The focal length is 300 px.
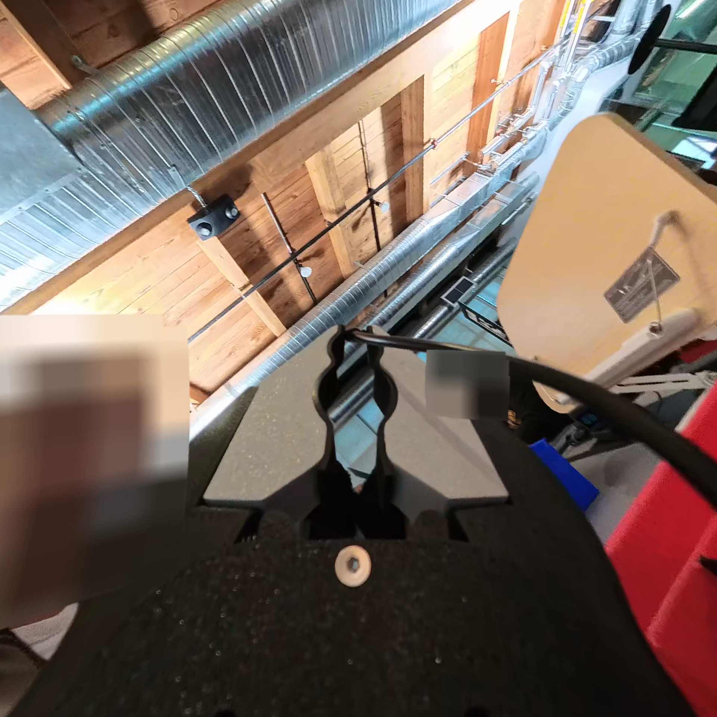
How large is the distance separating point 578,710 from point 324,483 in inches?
2.02

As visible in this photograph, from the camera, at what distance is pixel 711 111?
1.025m

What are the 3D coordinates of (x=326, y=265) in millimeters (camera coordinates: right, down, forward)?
(-409, -1179, 3807)

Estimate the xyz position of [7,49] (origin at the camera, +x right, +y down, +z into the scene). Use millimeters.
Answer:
(-1622, -1429, 1391)

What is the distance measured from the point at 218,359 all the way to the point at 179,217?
183.7 centimetres

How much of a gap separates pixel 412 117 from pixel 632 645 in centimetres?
401.1

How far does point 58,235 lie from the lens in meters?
1.311

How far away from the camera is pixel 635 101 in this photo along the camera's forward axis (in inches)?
160.45

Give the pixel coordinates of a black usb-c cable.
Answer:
[582, 388]

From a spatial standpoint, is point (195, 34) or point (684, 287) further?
point (195, 34)

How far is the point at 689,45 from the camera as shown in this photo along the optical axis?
2358 mm

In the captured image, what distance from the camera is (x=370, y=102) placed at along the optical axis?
7.306 feet

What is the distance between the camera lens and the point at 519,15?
3.422 metres

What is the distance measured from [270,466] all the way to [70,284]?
234.9cm

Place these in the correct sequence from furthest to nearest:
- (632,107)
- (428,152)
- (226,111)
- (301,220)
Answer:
(632,107), (428,152), (301,220), (226,111)

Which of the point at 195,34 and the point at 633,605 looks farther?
the point at 195,34

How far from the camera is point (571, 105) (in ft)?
12.801

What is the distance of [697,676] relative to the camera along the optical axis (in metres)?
0.119
